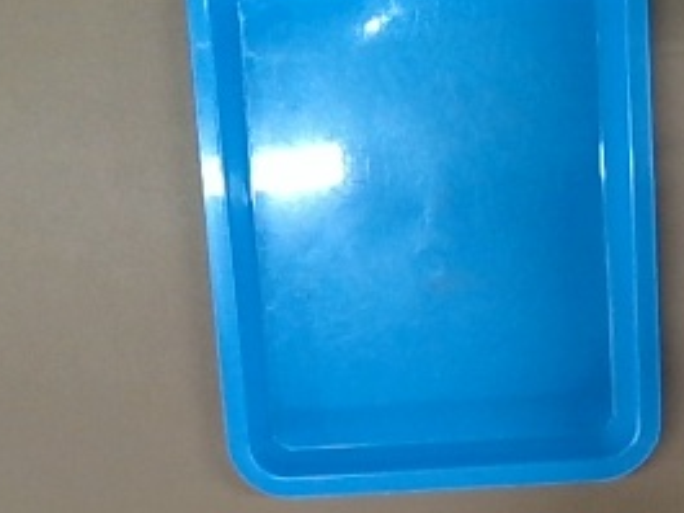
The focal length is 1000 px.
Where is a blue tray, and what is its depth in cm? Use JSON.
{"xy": [422, 88], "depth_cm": 60.6}
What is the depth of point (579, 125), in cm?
60.6
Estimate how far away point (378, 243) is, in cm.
62.1
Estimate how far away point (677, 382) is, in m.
0.63
